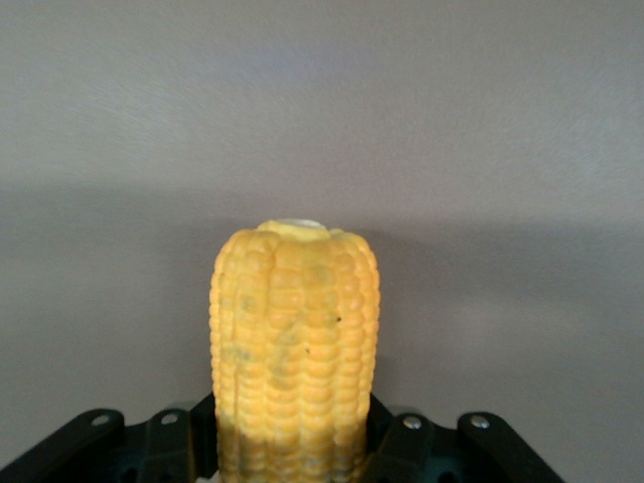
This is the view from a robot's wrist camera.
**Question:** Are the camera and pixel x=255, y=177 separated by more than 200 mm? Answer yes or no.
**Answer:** no

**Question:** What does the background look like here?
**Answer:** It's a plain, smooth grey surface with some soft shadows across it.

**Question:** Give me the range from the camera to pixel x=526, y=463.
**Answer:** 85 mm

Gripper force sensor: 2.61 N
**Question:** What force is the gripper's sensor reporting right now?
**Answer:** 2.61 N

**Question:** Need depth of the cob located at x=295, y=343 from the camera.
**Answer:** 105 mm

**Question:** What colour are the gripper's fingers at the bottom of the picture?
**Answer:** The gripper's fingers are black.

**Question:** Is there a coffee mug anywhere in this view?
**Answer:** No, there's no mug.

